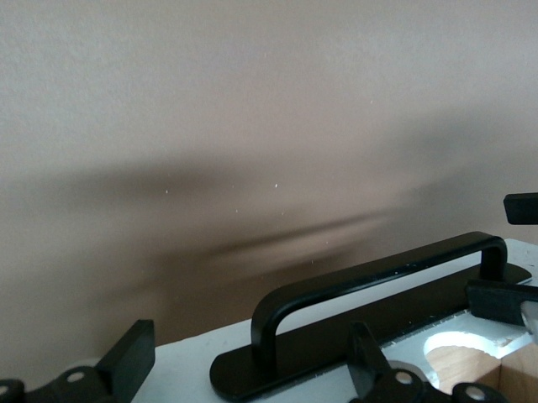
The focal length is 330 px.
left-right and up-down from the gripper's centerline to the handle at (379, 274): right 2.5in and up 1.1in
